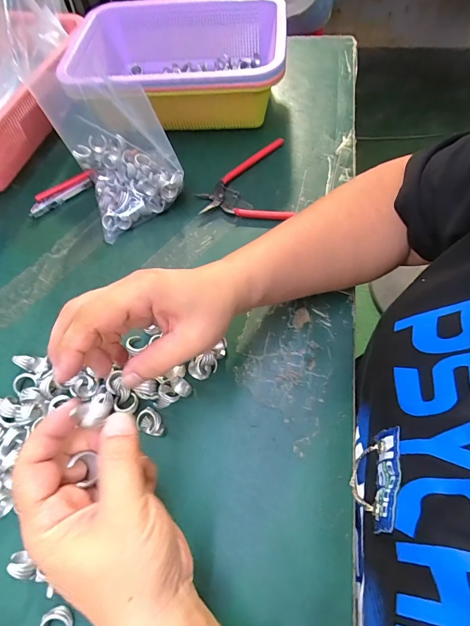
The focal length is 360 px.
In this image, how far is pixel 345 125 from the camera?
45.6 cm

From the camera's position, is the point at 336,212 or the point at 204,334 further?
the point at 336,212

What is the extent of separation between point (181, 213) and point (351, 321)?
0.736ft

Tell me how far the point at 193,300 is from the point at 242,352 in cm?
10.7

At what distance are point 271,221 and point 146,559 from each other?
0.312 metres

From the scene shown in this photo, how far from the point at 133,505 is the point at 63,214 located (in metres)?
0.352

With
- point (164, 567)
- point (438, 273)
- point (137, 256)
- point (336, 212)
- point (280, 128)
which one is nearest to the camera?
point (164, 567)

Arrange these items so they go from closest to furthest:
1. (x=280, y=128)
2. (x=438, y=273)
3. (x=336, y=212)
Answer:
(x=438, y=273), (x=336, y=212), (x=280, y=128)

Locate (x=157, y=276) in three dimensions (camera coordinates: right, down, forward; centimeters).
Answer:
(-4.8, -2.3, 22.2)

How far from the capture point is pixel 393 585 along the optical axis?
162mm

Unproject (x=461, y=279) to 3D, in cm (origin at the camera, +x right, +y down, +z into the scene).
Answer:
(12.9, -1.9, 19.8)

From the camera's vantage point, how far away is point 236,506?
0.264 m

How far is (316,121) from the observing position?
46.4 cm

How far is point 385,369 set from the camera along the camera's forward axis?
8.78 inches

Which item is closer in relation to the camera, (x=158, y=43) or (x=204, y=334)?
(x=204, y=334)

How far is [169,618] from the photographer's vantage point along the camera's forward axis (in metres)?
0.176

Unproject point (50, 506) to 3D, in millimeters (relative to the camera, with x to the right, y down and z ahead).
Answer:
(-94, 99, 188)

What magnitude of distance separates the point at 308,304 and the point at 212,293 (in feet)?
0.424

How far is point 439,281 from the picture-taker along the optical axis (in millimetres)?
215

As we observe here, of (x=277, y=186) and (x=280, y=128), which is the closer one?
(x=277, y=186)

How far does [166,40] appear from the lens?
1.622ft

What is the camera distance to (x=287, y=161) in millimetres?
429

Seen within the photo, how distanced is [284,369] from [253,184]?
227mm
